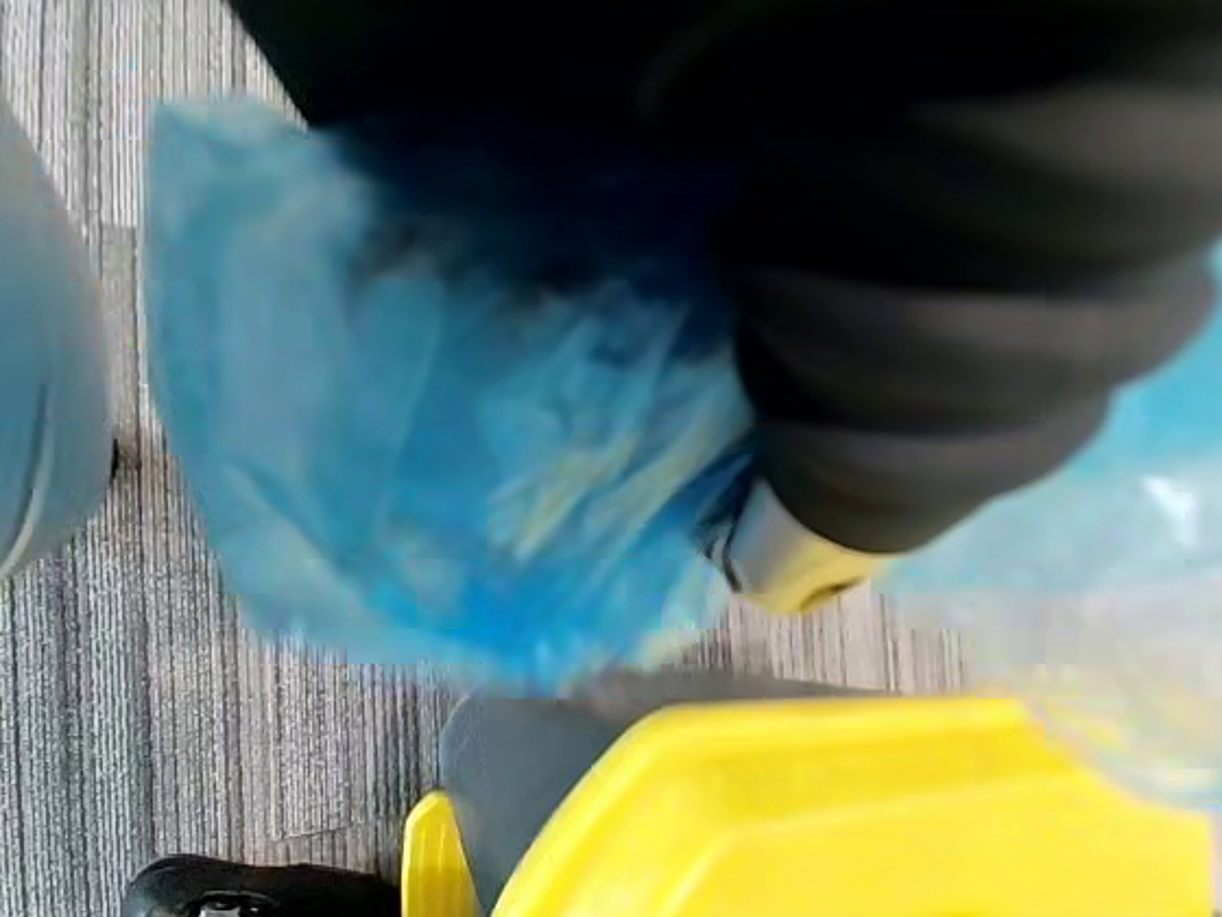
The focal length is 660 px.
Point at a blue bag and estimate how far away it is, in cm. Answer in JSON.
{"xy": [444, 383], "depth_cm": 8.8}
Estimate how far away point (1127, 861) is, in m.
0.246
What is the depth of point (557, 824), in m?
0.173
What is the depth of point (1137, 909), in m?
0.248
